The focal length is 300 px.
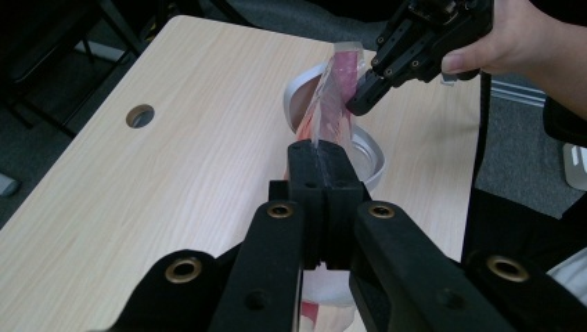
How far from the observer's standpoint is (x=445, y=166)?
414 mm

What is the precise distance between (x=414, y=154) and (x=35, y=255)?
1.779 feet

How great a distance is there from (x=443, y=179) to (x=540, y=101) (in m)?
1.098

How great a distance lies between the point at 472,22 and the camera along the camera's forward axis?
9.05 inches

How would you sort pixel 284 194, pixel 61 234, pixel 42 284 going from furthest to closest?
pixel 61 234, pixel 42 284, pixel 284 194

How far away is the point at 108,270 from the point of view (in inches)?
15.29

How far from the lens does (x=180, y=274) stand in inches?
2.44

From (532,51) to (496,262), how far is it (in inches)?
11.41

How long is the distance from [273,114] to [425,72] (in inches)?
10.50

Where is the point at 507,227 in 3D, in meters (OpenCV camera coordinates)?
(0.317, 0.091, 0.442)

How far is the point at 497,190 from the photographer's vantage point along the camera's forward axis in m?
1.017

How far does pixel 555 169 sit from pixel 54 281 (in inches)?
54.57

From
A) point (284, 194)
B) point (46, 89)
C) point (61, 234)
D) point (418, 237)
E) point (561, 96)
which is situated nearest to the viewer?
point (418, 237)

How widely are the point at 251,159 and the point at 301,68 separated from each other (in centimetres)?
19.0

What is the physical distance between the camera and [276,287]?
5.4 cm

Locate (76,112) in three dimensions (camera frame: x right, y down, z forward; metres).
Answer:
(-1.005, -0.249, 1.383)

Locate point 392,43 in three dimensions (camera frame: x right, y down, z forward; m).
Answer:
(0.087, -0.108, 0.262)

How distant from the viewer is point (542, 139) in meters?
1.092

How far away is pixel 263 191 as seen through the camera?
0.420 meters

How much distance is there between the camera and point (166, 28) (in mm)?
599

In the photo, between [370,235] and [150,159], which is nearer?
[370,235]

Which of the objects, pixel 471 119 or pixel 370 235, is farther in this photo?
pixel 471 119

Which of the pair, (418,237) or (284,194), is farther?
(284,194)
